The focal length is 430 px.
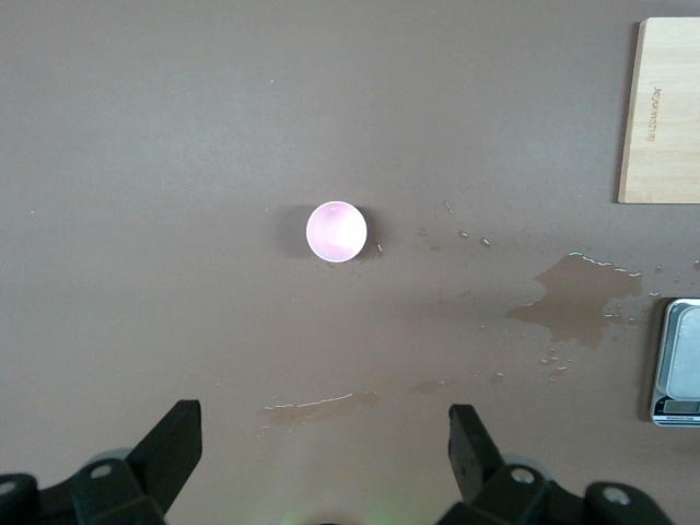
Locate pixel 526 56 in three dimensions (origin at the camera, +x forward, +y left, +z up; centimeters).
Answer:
(57.1, -23.5, 28.7)

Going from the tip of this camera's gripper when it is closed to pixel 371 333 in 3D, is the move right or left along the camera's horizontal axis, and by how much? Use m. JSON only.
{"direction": "right", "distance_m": 0.038}

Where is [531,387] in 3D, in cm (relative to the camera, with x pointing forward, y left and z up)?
(66.2, -27.9, -18.9)

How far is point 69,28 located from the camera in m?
0.569

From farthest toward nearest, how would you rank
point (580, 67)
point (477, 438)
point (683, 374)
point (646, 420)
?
point (646, 420)
point (683, 374)
point (580, 67)
point (477, 438)

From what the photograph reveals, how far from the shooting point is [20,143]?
0.598 meters

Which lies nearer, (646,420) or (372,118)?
(372,118)

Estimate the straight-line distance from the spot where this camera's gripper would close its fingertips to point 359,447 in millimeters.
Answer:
568

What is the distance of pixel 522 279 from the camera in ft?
2.065

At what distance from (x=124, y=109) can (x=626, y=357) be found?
0.828m

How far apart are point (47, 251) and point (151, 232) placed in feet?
0.531

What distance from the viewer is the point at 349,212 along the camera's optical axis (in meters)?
0.576

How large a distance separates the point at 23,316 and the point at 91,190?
22.9cm

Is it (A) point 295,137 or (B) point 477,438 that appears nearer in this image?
(B) point 477,438

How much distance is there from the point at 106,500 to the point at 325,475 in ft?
2.189

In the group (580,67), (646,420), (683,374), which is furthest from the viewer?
(646,420)

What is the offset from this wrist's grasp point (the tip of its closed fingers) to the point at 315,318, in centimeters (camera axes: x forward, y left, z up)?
(48.0, 4.7, -1.6)

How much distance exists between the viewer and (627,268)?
625mm

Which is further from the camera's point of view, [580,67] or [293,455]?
[293,455]

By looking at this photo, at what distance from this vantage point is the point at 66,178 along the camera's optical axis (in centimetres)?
60.6

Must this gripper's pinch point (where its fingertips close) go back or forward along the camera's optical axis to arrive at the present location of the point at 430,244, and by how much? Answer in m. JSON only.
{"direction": "forward", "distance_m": 0.457}

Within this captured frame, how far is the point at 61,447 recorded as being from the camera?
687 mm

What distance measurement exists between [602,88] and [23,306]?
903 millimetres

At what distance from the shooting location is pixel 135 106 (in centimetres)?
58.7

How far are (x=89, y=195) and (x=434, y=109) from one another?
0.510 metres

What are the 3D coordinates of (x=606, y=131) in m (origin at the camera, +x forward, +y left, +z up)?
(0.588, -0.354, 0.190)

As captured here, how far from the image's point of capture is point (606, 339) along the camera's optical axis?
0.646 m
